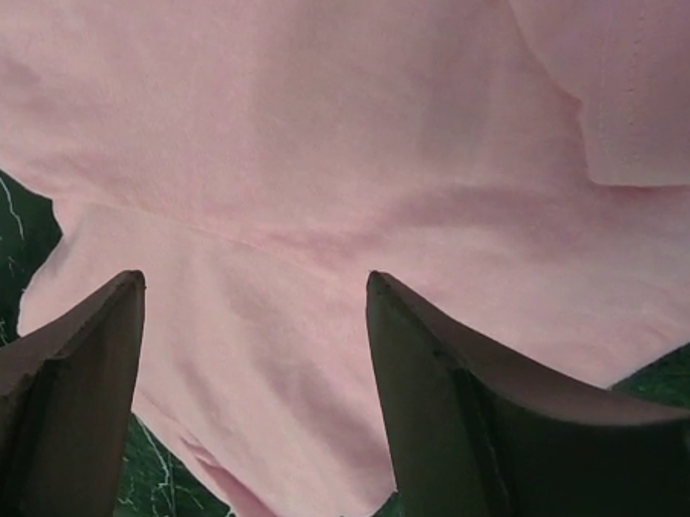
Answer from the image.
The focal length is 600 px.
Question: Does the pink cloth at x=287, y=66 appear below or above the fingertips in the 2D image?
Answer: The pink cloth at x=287, y=66 appears above the fingertips in the 2D image.

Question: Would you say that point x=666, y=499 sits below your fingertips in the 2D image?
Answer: Yes.

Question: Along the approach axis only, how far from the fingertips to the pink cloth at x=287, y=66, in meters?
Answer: 0.071 m in the pointing direction.

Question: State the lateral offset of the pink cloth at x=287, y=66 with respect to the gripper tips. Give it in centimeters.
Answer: It's 1.0 cm to the right.

